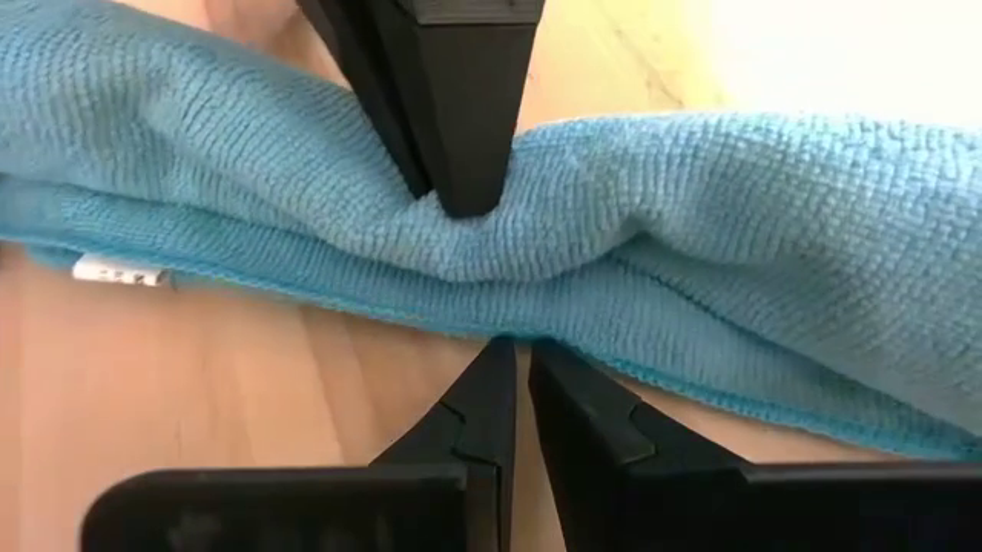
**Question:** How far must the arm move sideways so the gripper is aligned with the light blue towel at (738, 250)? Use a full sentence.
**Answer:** The lateral shift required before the jaws line up with the light blue towel at (738, 250) is 36 millimetres right.

